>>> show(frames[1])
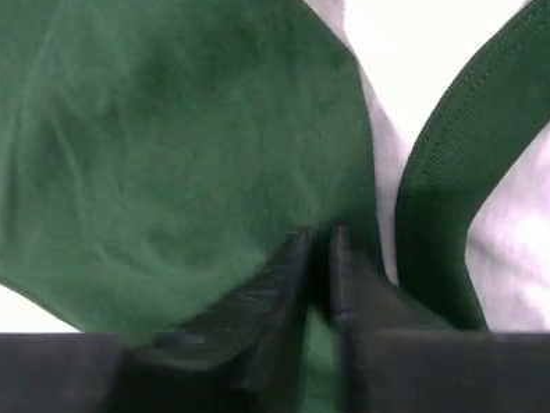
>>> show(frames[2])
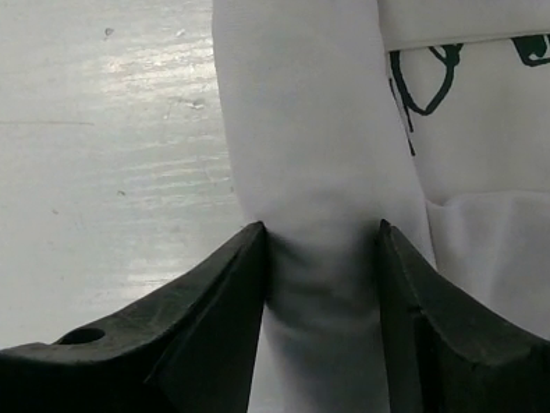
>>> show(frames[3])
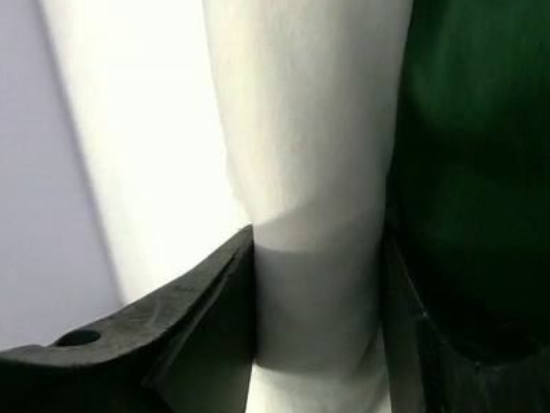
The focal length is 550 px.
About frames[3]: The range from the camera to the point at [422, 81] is 11.3 cm.
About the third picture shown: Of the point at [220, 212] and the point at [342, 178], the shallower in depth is the point at [342, 178].
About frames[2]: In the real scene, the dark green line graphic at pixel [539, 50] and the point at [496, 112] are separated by 2.1 cm, point to point.
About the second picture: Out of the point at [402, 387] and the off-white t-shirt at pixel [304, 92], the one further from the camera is the off-white t-shirt at pixel [304, 92].
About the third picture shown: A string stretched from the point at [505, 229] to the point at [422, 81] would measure 3.6 cm.
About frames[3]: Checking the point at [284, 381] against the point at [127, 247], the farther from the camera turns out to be the point at [127, 247].
